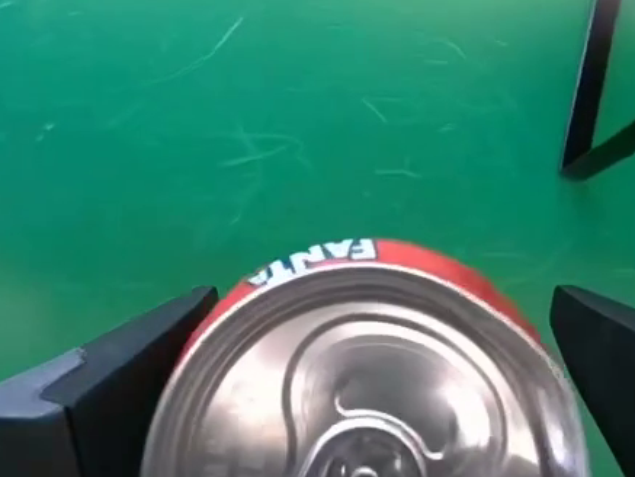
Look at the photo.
Looking at this photo, would you say the surface at (159,262) is nearer to the camera than the surface at (98,450)? (Y/N)

N.

Would you say the surface at (22,396) is behind the surface at (545,208), depth-wise, from the camera's view? (Y/N)

N.

I need to know which is nearer the camera, the surface at (282,380) or the surface at (247,181).

The surface at (282,380).

How far does the surface at (596,335) lie from the point of view of this shot? A rough figure will do.

86 mm.

What's the distance between the surface at (98,450) and the surface at (596,335)? A rough figure will do.

87 mm.

